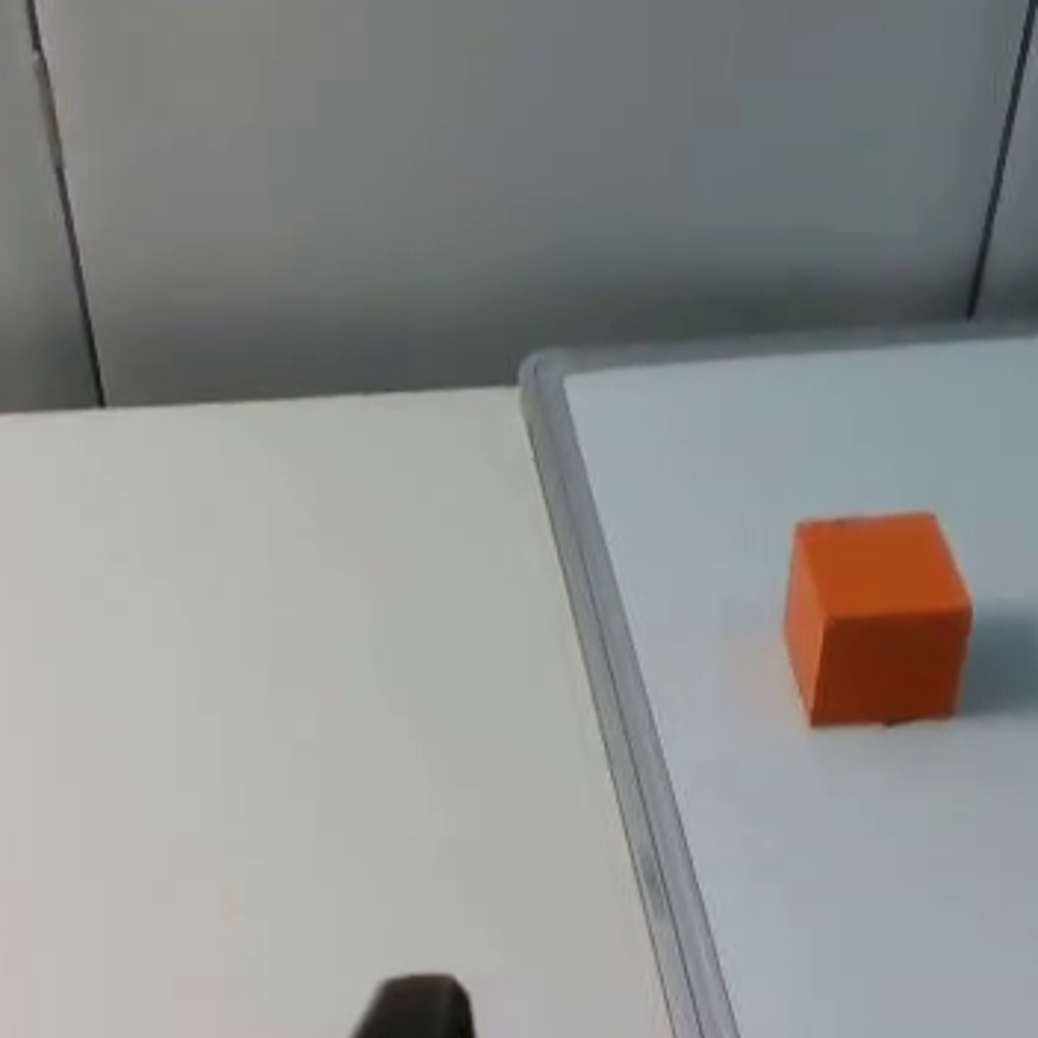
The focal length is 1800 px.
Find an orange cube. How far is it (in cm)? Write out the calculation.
Location: (877, 588)
Edge pixels: (874, 518), (883, 722)
Apparent size = sqrt((883 - 874)^2 + (722 - 518)^2) = 204 px
Physical size ≈ 6.8 cm
Depth = focal length * physical size / apparent size = 1800 * 6.8 / 204 = 60.0 cm
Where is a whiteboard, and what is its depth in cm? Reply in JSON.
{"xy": [1033, 971], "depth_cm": 53.7}
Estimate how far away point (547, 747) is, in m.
0.61
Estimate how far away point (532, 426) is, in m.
0.75
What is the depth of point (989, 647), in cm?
64.4
